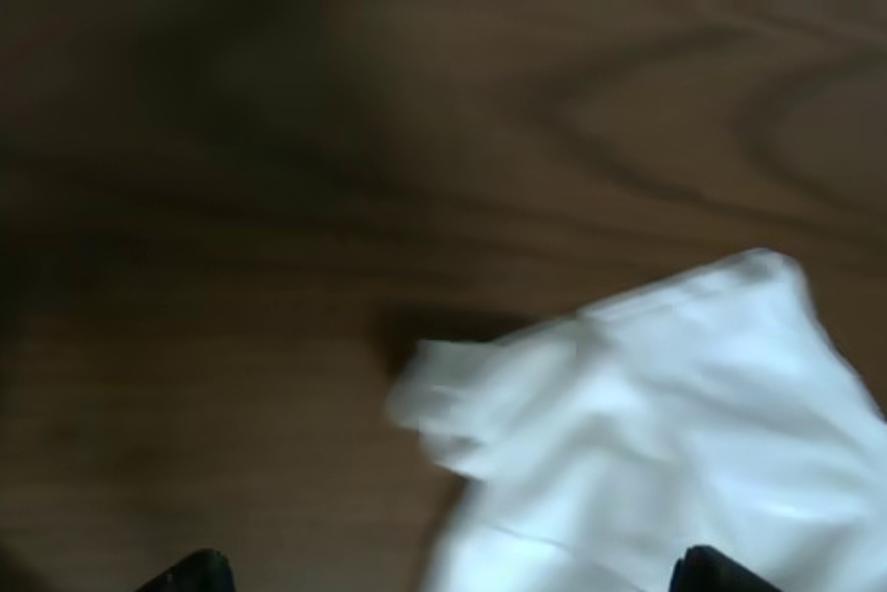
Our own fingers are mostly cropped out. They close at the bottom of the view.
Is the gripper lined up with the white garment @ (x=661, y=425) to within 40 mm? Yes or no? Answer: no
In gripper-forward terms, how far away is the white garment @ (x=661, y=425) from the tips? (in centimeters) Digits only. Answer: 11.4
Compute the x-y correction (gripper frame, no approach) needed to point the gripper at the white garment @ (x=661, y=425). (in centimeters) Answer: 7.1 to the right and 4.5 down
